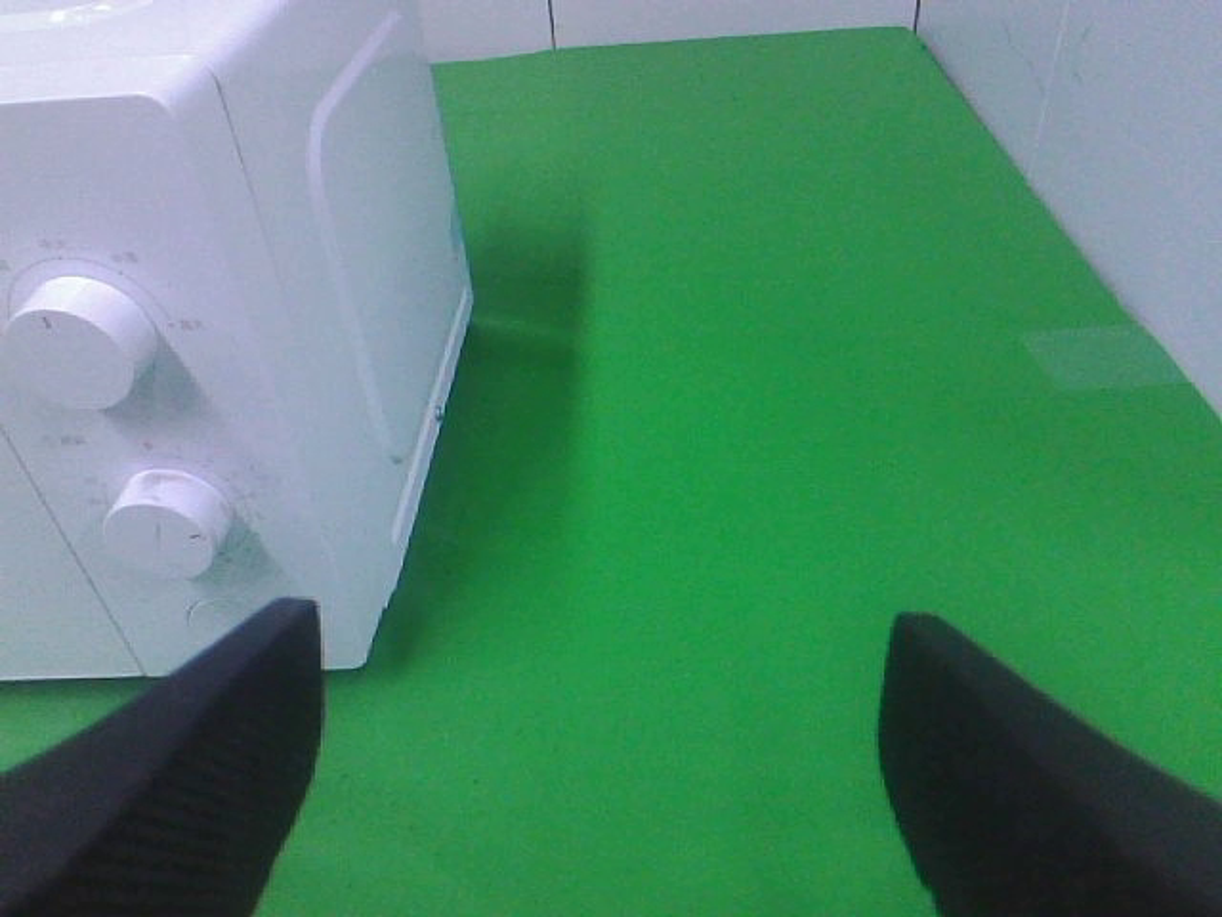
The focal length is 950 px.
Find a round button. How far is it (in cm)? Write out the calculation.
Location: (79, 339)
Edges: (41, 394), (118, 291)
Apparent size = √((118 - 41)² + (394 - 291)²) = 129 px
Real size ≈ 3.8 cm
Depth = focal length × real size / apparent size = 950 × 3.8 / 129 = 28.0 cm
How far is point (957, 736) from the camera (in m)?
0.106
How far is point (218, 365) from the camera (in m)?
0.292
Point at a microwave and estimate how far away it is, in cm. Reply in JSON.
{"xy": [235, 281], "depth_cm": 27.5}
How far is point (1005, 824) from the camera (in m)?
0.097
